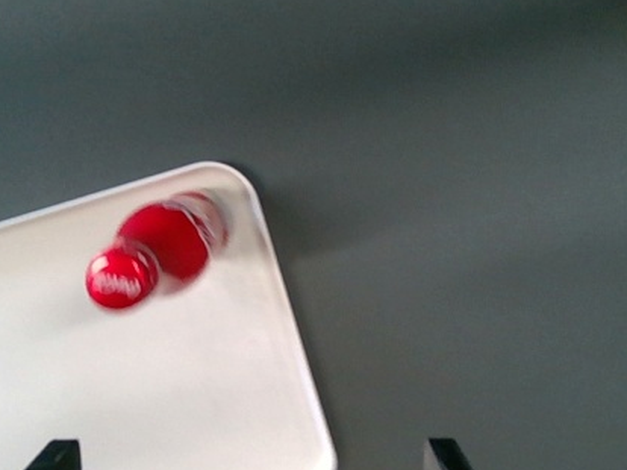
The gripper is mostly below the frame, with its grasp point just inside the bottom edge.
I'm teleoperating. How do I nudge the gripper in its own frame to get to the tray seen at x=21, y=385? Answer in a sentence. The gripper should go 19.2 cm left, 8.7 cm down and 27.8 cm forward.
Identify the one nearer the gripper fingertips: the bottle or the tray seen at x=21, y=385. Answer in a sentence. Closer one's the bottle.
